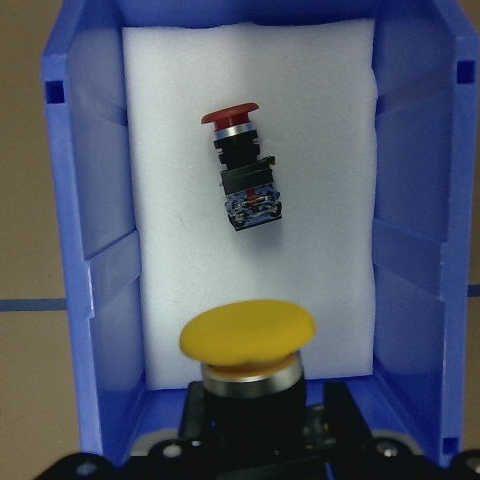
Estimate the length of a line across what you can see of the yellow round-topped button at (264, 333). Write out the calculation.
Actual size ~ 4.4 cm
Opposite edges: (181, 333), (314, 333)
Size in pixels = 314 - 181 = 133 px
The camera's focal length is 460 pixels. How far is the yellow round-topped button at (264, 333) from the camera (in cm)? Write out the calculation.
Distance from the camera = focal length * actual size / size in pixels = 460 * 4.4 / 133 = 15.2 cm
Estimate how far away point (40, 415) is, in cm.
37.8
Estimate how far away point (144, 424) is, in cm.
31.1
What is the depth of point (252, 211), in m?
0.304
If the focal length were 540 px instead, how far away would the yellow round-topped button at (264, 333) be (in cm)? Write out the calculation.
Distance from the camera = focal length * actual size / size in pixels = 540 * 4.4 / 133 = 17.9 cm
